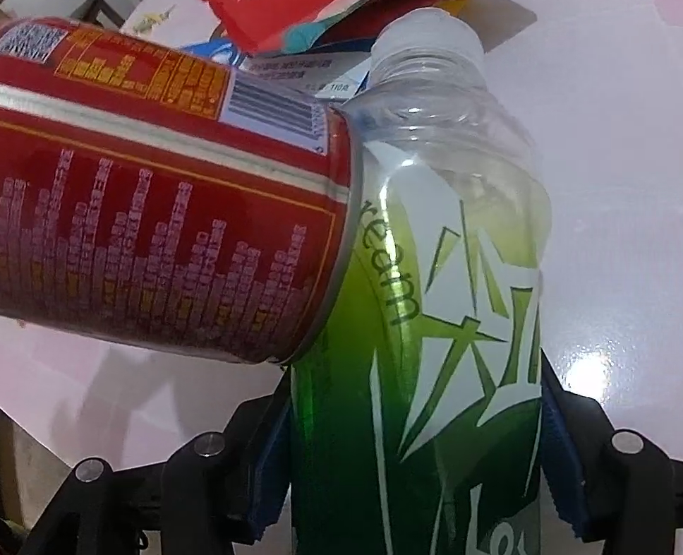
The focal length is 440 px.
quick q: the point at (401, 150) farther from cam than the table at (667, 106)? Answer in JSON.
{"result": false}

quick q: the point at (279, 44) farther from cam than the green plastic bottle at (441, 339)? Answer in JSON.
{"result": true}

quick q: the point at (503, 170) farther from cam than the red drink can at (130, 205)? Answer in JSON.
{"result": true}

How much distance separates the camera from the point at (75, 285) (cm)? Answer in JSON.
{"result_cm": 6.9}

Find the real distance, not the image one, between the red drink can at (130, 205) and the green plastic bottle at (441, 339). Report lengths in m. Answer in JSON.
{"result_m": 0.059}

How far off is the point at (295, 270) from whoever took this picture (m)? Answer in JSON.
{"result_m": 0.078}

